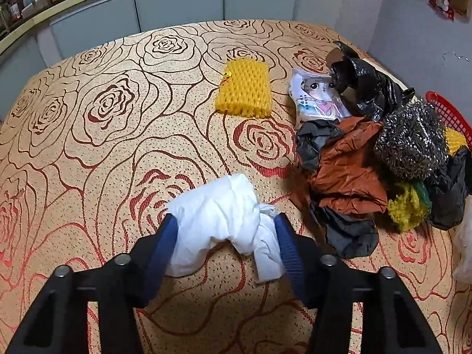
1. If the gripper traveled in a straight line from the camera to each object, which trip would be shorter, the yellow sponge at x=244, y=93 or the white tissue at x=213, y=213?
The white tissue.
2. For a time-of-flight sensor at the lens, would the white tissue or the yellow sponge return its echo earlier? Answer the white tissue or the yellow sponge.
The white tissue.
